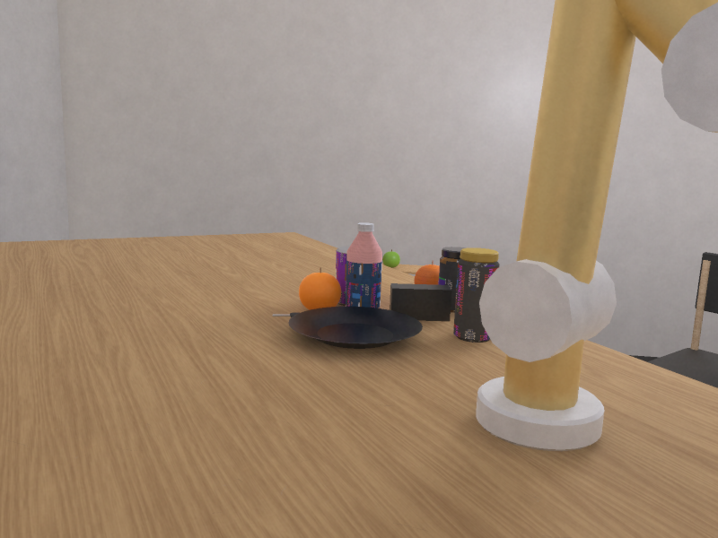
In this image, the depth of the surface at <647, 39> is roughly 0.596 meters.
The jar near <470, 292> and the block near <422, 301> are 0.148 meters apart.
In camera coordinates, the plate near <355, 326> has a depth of 1.102 meters.
